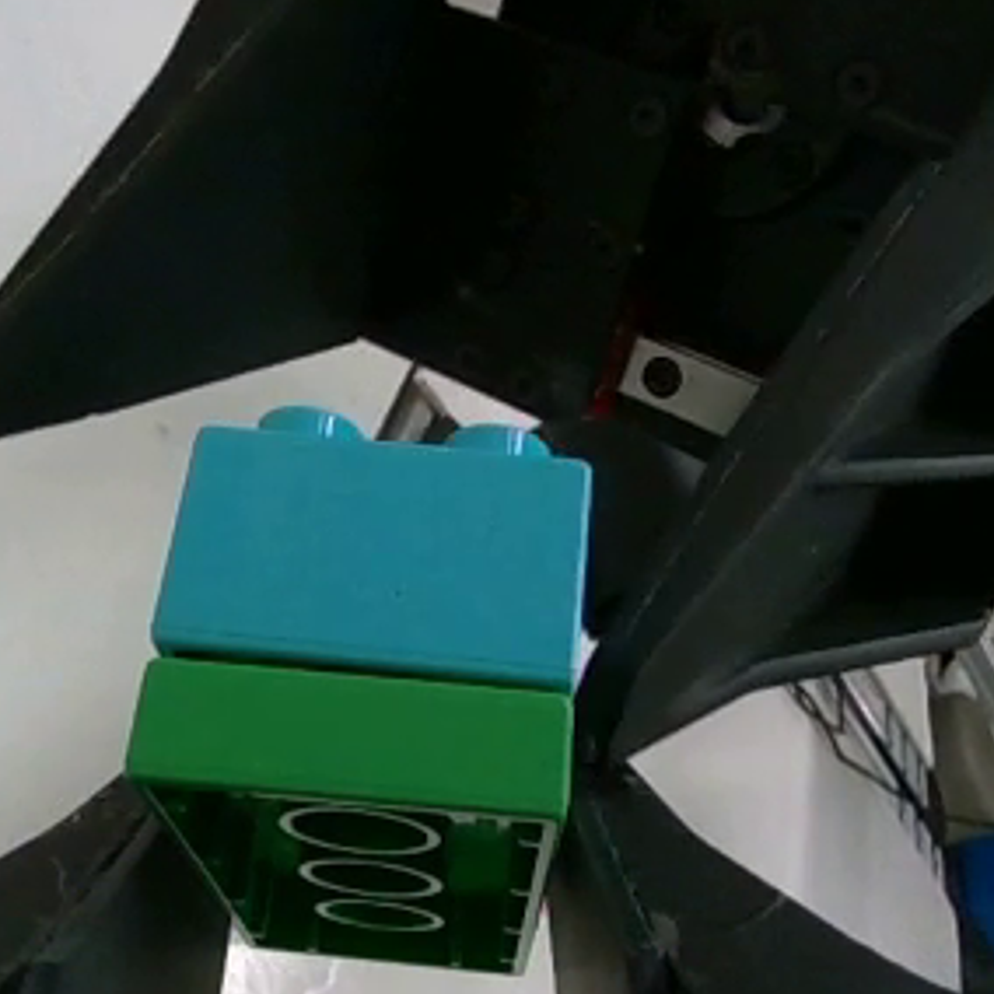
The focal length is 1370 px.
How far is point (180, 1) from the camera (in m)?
0.553
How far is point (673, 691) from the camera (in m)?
0.132
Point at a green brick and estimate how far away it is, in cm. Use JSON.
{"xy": [320, 757], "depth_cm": 10.1}
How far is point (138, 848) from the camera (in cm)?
10.5
